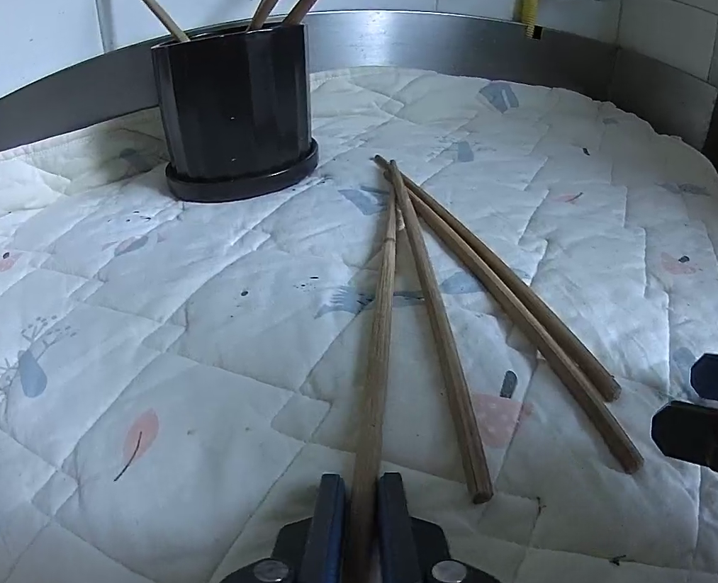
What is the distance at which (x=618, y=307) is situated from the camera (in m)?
0.187

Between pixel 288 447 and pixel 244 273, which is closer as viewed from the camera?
pixel 288 447

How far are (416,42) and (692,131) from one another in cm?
38.3

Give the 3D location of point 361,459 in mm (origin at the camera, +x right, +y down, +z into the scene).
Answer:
(1, 52, 128)

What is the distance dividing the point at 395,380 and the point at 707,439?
0.110 m

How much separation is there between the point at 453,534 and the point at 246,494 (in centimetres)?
6.4

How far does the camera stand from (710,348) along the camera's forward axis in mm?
165

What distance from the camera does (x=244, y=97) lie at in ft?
0.800

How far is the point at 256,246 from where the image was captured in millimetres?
229

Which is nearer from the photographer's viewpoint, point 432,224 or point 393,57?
point 432,224

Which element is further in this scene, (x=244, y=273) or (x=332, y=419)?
(x=244, y=273)

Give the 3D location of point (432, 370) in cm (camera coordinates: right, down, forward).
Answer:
(2.7, 2.9, 15.8)

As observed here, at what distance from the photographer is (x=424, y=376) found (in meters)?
0.156

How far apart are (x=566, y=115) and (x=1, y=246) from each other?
566mm

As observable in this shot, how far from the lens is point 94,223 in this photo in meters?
0.267

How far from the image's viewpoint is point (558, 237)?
23.7cm

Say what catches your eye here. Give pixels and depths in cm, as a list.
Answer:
- black holder (240,107): 24.7 cm
- quilted white cloth (94,334): 17.8 cm

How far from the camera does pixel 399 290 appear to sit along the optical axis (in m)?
0.195
